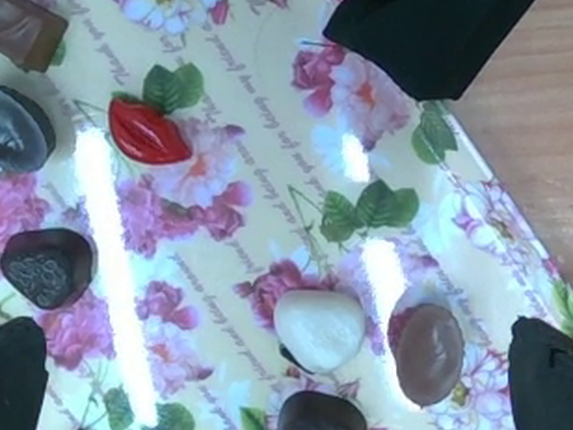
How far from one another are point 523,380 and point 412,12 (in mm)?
131

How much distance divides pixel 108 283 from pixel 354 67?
12.2 centimetres

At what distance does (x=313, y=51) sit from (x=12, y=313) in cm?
15.2

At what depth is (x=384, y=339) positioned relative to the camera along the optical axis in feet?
0.992

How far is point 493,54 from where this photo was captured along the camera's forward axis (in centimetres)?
28.5

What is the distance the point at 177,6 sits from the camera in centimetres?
28.5

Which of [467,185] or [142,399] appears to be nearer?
[467,185]

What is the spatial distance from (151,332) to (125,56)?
10.3cm

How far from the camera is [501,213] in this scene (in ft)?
0.931

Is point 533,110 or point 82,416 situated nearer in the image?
point 533,110

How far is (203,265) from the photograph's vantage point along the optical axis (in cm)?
30.1

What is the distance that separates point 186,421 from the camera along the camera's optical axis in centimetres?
31.4

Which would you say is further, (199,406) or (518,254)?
(199,406)

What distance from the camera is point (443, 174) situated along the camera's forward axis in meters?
0.291

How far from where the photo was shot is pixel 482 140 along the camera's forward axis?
29.2 centimetres

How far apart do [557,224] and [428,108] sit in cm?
6.7

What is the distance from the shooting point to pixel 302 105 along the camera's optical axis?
289mm

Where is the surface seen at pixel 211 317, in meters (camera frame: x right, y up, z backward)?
(-0.028, -0.039, -0.305)

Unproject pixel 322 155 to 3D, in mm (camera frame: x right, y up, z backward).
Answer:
(13, 21, -291)

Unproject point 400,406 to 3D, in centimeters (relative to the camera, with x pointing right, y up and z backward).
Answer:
(4.5, -7.4, -30.8)

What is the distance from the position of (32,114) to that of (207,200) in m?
0.068
